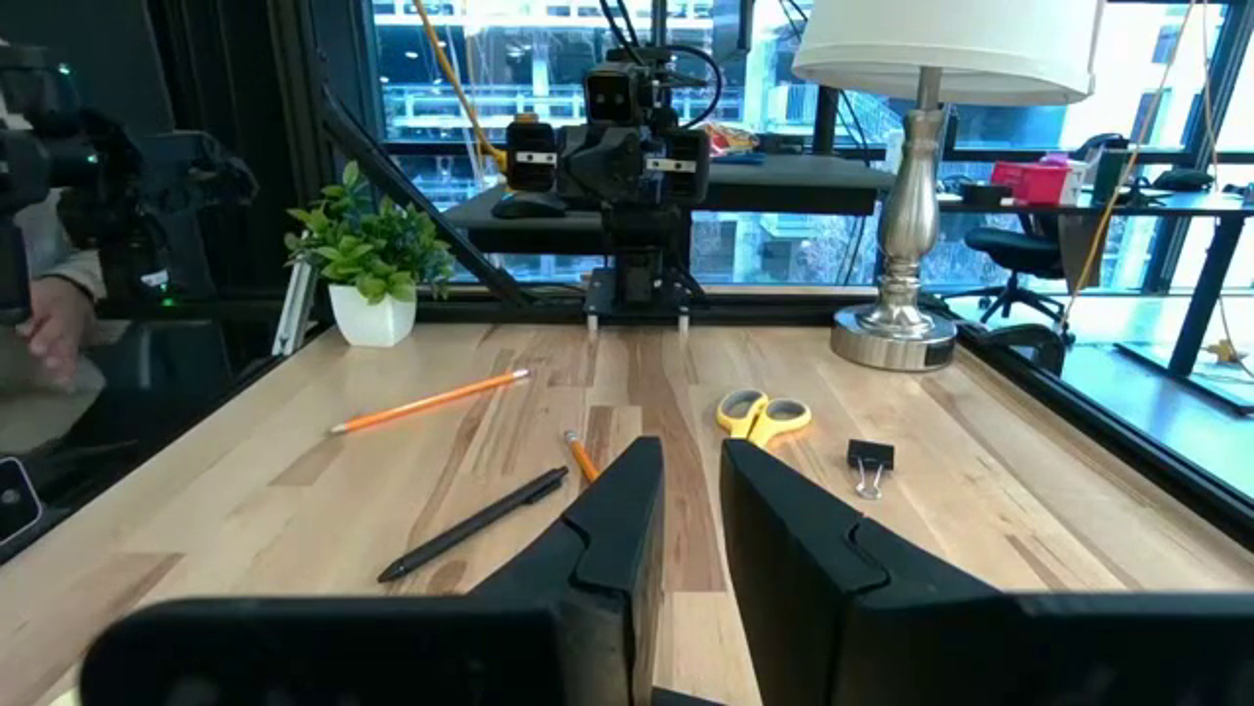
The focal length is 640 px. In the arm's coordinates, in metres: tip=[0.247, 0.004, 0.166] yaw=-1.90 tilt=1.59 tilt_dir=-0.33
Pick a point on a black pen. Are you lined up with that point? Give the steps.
Black pen: at (545, 483)
Spot straight below the gripper: below the image
Gap right in the image ~ -0.071 m
Gap up in the image ~ 0.281 m
Image right, in the arm's axes = (cos(yaw), sin(yaw)) = (cos(-1.90), sin(-1.90)) = (-0.323, -0.946)
Image up, in the arm's axes = (-sin(yaw), cos(yaw)) = (0.946, -0.323)
Move = gap right * image right + gap up * image up = -0.071 * (-0.323, -0.946) + 0.281 * (0.946, -0.323) = (0.289, -0.024) m
Target = tip + move = (0.247, 0.004) + (0.289, -0.024) = (0.536, -0.020) m
Length of the move = sqrt(0.289**2 + (-0.024)**2) = 0.290 m
Lined up (within 0.02 m)? 0.290 >= 0.02, so no
